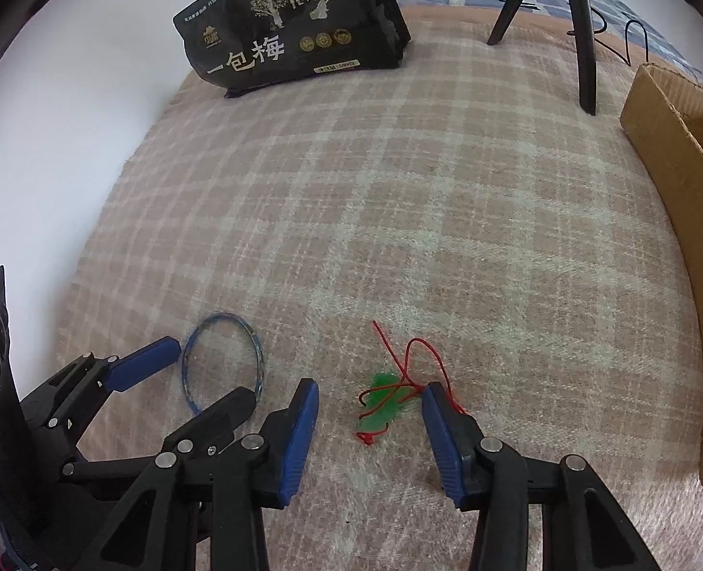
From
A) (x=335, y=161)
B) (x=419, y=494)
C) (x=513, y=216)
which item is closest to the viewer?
(x=419, y=494)

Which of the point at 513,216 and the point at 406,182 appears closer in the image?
the point at 513,216

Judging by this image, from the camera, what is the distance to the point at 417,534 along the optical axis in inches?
3.78

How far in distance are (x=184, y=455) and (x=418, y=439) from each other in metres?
0.10

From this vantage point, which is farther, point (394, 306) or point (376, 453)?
point (394, 306)

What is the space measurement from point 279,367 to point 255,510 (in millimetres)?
97

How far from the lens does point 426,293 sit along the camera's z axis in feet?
0.44

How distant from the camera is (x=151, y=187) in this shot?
0.28m

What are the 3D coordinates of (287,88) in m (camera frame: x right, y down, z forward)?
(-0.068, -0.207, 0.256)

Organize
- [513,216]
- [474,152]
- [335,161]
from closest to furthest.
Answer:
[513,216]
[474,152]
[335,161]

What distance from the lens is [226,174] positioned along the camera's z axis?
22.4 cm

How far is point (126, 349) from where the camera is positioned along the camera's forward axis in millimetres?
200

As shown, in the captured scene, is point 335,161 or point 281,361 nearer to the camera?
point 281,361

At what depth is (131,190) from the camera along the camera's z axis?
0.992 ft

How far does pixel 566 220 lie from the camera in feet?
0.41

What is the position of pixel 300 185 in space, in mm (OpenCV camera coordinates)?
(-34, -67, 188)

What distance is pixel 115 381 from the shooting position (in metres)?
0.13

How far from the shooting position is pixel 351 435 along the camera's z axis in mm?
123

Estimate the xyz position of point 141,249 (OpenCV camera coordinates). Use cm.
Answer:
(-20.4, -4.0, 23.6)

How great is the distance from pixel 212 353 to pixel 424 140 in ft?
0.62

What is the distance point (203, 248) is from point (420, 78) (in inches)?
8.61

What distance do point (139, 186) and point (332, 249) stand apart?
31.4 centimetres

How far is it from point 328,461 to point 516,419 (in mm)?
88
